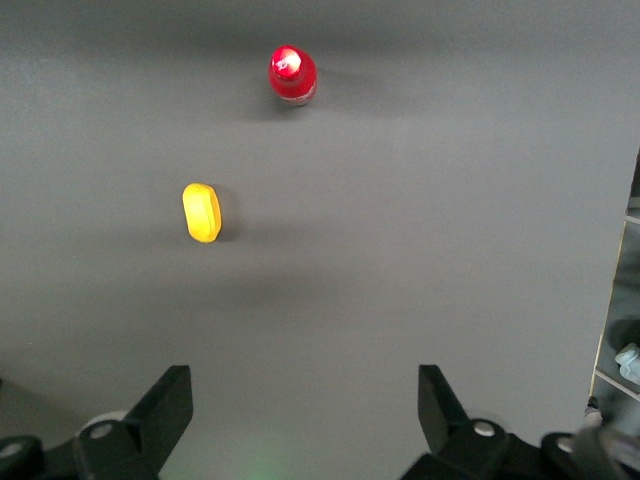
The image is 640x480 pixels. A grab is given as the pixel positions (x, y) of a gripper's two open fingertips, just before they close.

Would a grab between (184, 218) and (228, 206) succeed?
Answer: Yes

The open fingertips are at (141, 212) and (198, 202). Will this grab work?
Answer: No

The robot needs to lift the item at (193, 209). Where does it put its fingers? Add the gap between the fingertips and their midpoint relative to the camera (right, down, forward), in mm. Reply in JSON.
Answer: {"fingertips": [[177, 214], [233, 204]], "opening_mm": 80, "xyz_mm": [-164, -43, 531]}

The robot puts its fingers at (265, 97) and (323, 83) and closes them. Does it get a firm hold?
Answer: No

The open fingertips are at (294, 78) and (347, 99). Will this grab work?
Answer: No

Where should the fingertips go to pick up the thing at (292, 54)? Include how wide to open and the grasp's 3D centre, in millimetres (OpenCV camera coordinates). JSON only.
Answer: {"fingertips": [[260, 80], [318, 65]], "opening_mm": 58, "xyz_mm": [-33, -161, 369]}

